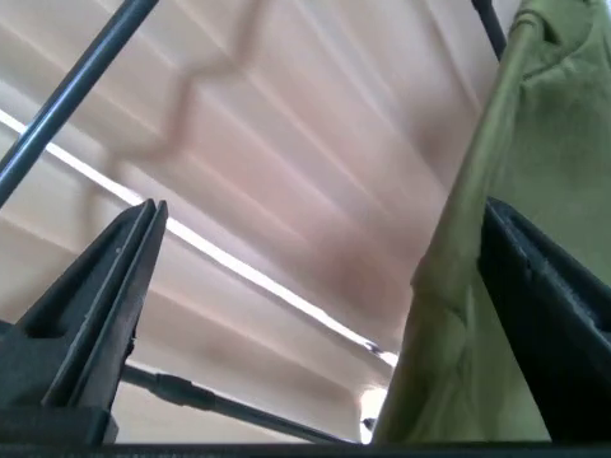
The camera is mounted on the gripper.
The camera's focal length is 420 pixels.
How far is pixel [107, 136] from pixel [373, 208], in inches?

Approx. 21.6 inches.

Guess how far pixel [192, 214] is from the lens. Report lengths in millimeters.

Approx. 623 millimeters.

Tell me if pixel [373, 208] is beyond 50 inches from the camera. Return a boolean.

False

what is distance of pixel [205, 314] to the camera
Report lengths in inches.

Approx. 28.8 inches.

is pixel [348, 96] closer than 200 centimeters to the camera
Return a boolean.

True

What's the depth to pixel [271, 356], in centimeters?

Approx. 87.6 centimeters.

